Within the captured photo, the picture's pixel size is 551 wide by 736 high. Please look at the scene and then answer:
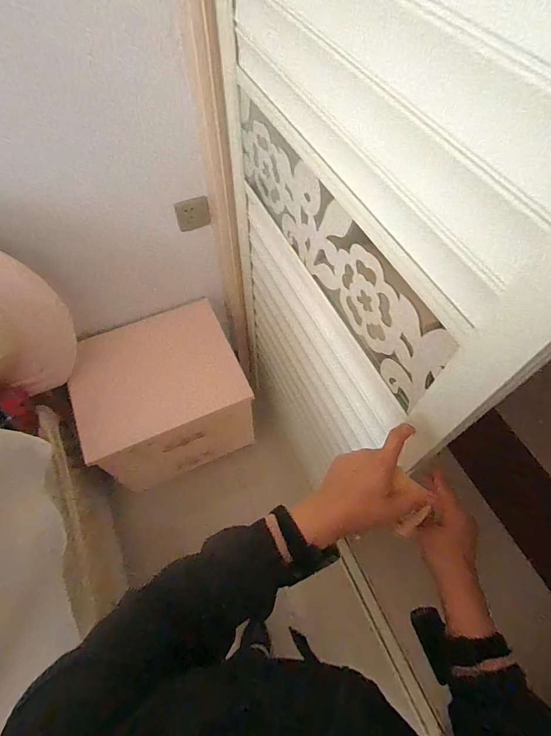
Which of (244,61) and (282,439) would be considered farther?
(282,439)

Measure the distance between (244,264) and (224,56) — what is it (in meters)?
0.487

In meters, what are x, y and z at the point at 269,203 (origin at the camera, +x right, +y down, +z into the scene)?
(-0.012, -0.314, 0.721)

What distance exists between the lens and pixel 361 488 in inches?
16.68

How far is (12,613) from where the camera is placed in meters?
0.588

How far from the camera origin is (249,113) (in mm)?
659

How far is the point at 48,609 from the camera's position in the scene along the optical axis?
2.084 ft

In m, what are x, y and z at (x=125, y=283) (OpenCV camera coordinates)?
(-0.469, -0.263, 1.182)

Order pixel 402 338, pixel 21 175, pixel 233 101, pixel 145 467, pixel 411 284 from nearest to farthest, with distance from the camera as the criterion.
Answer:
1. pixel 411 284
2. pixel 402 338
3. pixel 233 101
4. pixel 21 175
5. pixel 145 467

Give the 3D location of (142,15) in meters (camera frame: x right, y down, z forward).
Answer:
(-0.264, -0.698, 0.748)

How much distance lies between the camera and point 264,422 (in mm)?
1441

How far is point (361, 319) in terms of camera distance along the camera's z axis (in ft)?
1.798

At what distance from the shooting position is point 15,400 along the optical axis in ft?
3.242

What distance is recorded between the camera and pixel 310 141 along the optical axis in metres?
0.497

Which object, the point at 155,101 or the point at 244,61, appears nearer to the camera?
the point at 244,61

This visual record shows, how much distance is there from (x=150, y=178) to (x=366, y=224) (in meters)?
0.793

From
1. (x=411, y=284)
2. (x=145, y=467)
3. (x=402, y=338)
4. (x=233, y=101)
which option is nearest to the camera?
(x=411, y=284)

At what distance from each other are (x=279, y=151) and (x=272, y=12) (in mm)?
160

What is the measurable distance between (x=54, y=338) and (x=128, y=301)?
0.816 ft

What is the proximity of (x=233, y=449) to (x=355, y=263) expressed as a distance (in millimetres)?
1049

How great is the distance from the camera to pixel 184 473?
4.420ft

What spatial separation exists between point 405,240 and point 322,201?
0.587 feet

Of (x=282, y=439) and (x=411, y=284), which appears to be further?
(x=282, y=439)
